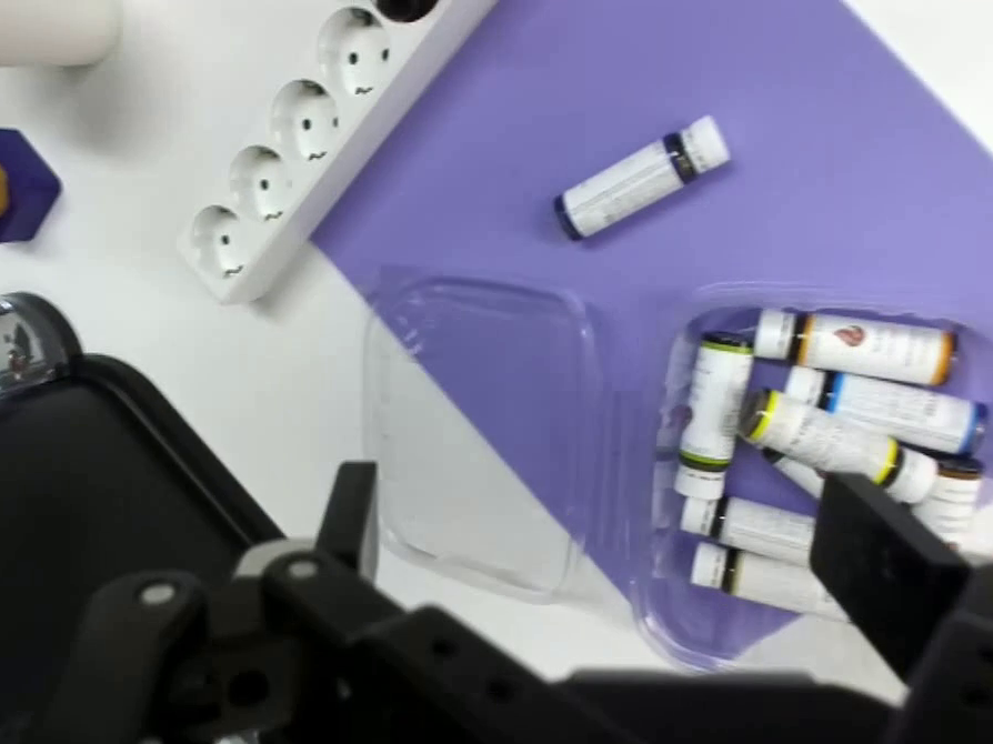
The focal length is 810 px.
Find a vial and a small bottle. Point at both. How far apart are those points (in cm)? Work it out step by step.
Vial: at (648, 176), depth ≈ 36.2 cm
Small bottle: at (726, 353), depth ≈ 37.1 cm
Offset across the image ≈ 8.7 cm
Depth offset = 37.1 − 36.2 = 0.9 cm
Distance = √(offset across the image² + depth offset²) = √(8.7² + 0.9²) = 8.7 cm
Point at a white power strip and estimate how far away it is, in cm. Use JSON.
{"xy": [367, 62], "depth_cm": 40.0}
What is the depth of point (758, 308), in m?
0.379
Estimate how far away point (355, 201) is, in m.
0.449
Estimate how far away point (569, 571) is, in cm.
45.9
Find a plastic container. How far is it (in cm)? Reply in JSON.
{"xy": [563, 375], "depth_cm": 42.8}
